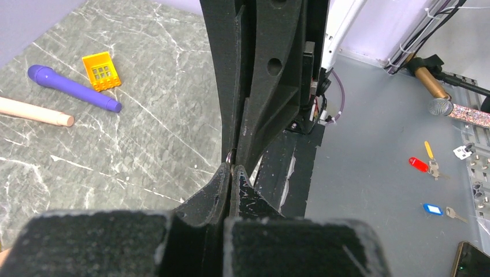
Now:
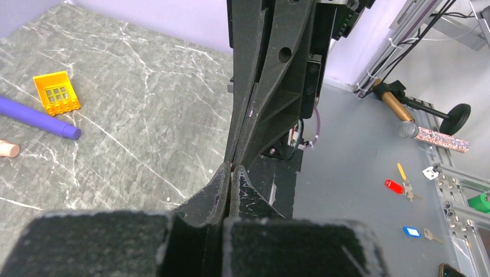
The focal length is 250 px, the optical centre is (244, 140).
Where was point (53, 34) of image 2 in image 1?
[97, 18]
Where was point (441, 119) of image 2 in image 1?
[483, 97]
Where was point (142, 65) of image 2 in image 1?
[174, 44]
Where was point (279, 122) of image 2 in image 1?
moved
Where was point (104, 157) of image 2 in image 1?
[141, 128]
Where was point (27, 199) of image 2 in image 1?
[81, 161]
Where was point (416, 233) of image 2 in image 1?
[438, 210]
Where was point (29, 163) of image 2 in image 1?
[81, 131]
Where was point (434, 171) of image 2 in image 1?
[466, 150]
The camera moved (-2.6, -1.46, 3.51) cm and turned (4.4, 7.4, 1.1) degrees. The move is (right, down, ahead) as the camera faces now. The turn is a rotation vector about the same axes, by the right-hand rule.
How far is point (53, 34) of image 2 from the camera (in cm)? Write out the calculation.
Match in image 1: (97, 18)
Lens distortion: small
With the camera's turn undone = (97, 18) rotated by (-4.4, -7.4, -1.1) degrees = (54, 35)
Shift in x = 54 − 53 = 1 px, too small to triangulate
Depth ≈ 69.1 cm
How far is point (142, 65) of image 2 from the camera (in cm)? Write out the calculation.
Match in image 1: (174, 44)
Lens distortion: small
With the camera's turn undone = (174, 44) rotated by (-4.4, -7.4, -1.1) degrees = (138, 63)
Shift in x = 138 − 142 = -4 px, too small to triangulate
Depth ≈ 69.3 cm
